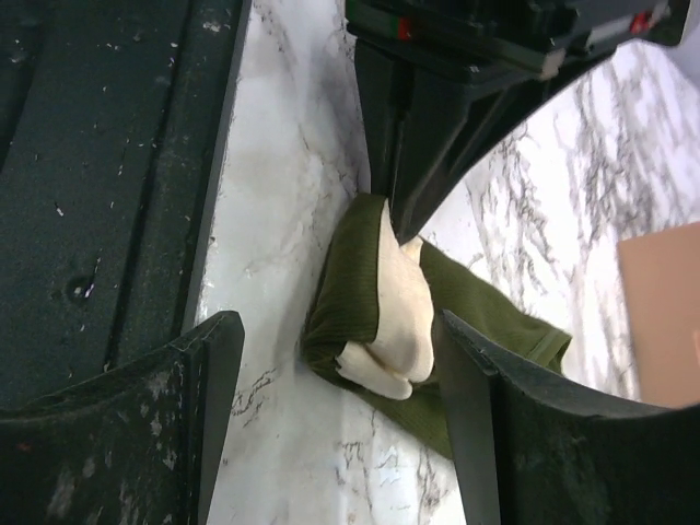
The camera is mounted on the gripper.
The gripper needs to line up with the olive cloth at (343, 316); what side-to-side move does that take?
0.1 inches to the right
